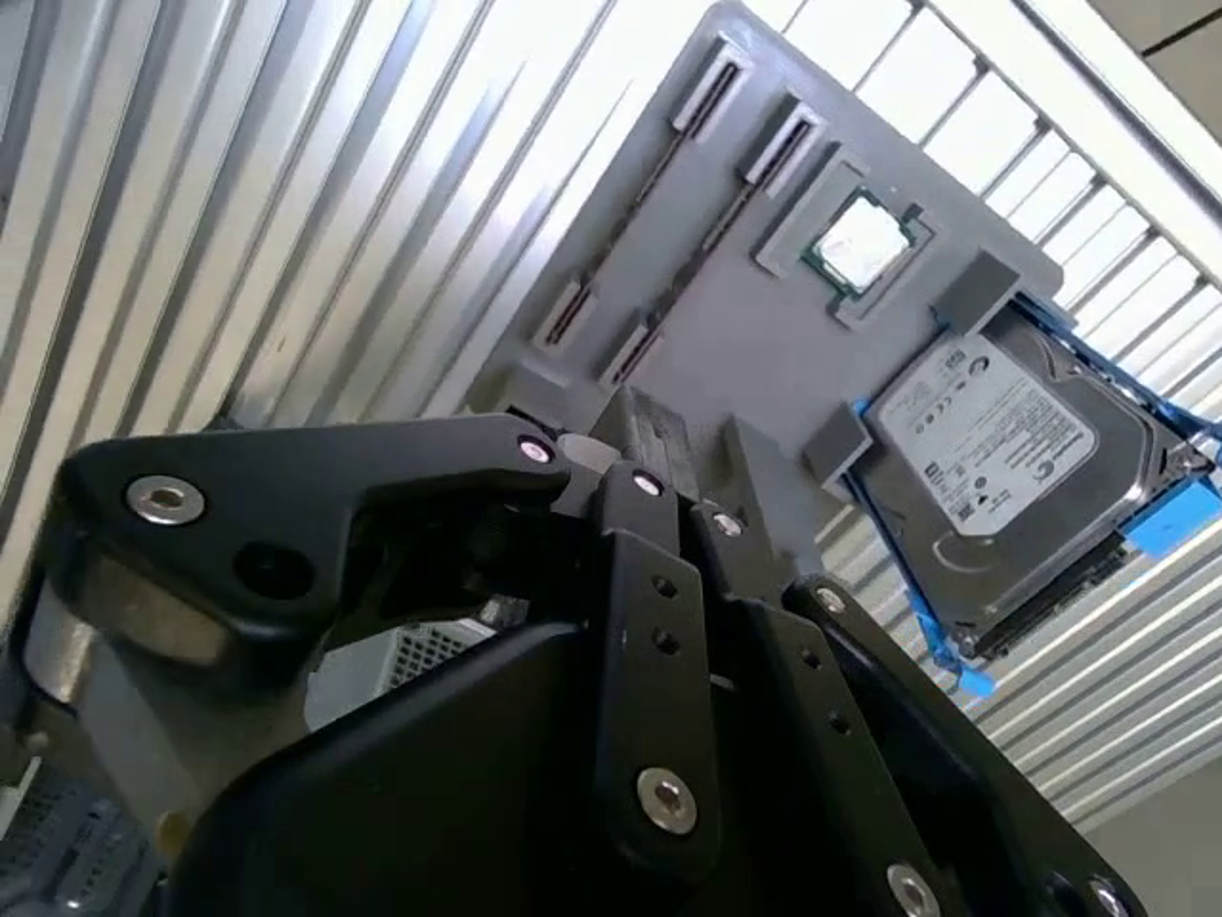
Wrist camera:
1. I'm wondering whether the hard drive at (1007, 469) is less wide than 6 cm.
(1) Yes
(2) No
2
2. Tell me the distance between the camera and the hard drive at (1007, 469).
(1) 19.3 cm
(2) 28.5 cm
2
